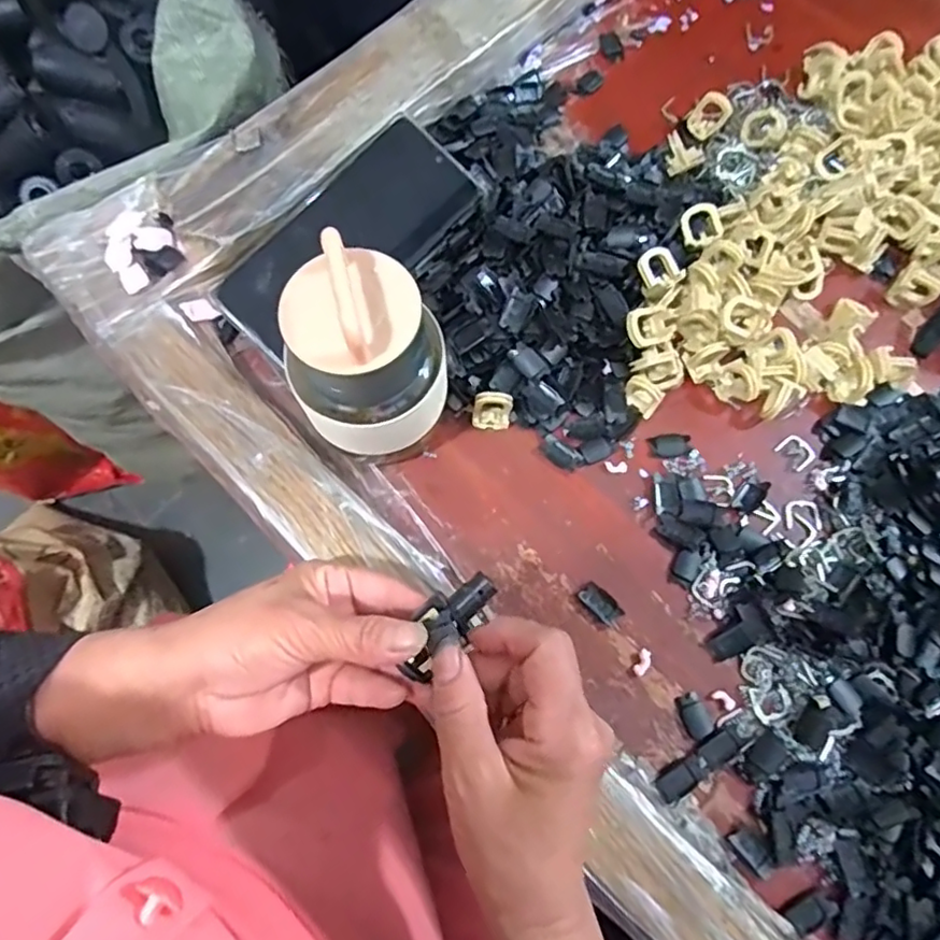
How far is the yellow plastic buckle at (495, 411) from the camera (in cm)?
35.8
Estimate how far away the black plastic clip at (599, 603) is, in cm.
33.8
